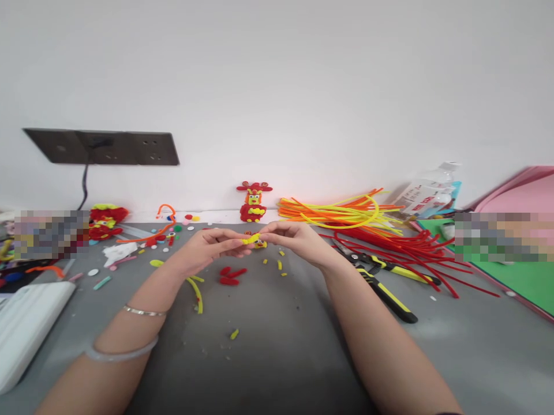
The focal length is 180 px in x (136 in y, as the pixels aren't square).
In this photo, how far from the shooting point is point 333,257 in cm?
26.4

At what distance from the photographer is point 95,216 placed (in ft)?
1.171

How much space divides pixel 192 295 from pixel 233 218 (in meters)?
0.248

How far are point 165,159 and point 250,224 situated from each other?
272 millimetres

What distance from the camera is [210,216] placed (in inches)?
18.27

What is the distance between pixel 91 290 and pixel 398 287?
0.531 meters

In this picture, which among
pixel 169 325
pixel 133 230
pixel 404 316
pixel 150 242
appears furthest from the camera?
pixel 133 230

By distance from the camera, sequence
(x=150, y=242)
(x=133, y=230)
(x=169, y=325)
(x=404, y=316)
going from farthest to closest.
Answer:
(x=133, y=230) → (x=150, y=242) → (x=404, y=316) → (x=169, y=325)

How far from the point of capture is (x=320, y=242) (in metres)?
0.276

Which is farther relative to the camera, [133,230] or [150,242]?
[133,230]

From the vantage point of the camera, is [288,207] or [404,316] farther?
[288,207]

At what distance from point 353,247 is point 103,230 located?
54.5 centimetres

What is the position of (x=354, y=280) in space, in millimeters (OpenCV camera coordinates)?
(99, 128, 254)

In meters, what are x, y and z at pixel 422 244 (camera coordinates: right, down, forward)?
(0.327, 0.114, 0.473)

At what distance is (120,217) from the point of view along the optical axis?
1.253 ft

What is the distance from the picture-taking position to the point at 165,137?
31.2cm

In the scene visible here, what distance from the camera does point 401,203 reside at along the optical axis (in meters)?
0.531

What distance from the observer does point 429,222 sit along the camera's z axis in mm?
557

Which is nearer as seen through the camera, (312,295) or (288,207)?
(312,295)

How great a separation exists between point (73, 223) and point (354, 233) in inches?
26.45

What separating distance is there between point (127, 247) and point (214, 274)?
188mm

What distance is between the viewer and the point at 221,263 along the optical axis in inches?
13.13

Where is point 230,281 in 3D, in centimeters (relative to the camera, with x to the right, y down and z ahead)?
(-8.3, 17.2, 30.5)
